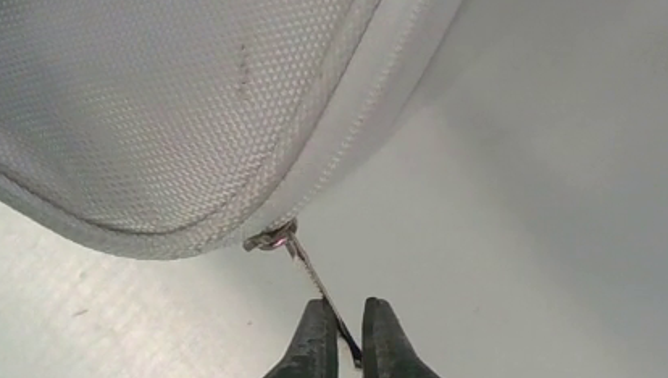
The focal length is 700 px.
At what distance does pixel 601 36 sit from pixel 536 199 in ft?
0.177

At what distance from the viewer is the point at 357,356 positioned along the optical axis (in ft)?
0.349

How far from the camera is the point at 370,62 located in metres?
0.133

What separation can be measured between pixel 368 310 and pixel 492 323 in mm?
97

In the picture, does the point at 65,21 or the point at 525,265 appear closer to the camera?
the point at 65,21

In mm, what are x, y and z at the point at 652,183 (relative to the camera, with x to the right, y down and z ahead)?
(99, -2, 211)

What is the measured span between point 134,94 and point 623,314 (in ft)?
0.522

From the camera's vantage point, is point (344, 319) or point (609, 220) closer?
point (344, 319)

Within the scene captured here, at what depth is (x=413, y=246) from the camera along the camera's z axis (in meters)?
0.224

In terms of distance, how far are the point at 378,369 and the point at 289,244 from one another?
0.129 metres

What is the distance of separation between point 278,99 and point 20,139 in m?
0.060

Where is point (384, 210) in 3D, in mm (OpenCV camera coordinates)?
(17, 7, 226)

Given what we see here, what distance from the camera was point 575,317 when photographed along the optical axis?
8.46 inches

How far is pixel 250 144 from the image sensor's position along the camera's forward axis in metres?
0.137

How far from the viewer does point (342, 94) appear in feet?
0.441

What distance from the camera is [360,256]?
0.744 feet

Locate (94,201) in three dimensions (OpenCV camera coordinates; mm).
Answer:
(-50, 3, 148)

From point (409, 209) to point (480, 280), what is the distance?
0.106 ft

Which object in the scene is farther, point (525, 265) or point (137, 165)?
point (525, 265)

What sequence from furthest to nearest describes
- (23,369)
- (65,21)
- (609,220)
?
(23,369)
(609,220)
(65,21)

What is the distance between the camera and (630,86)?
212 millimetres

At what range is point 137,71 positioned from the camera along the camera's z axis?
0.471ft

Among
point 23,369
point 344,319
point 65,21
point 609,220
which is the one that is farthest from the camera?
point 23,369
